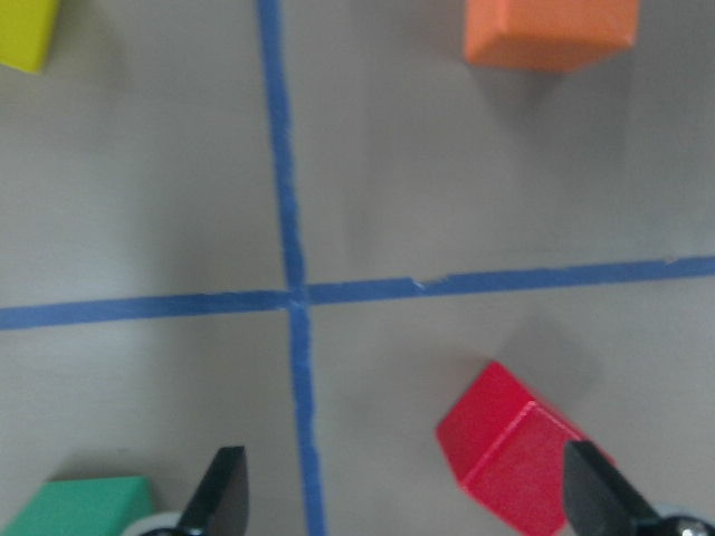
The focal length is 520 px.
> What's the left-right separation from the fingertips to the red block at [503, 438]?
Right 2 inches
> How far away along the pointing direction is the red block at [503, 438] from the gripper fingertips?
2 inches
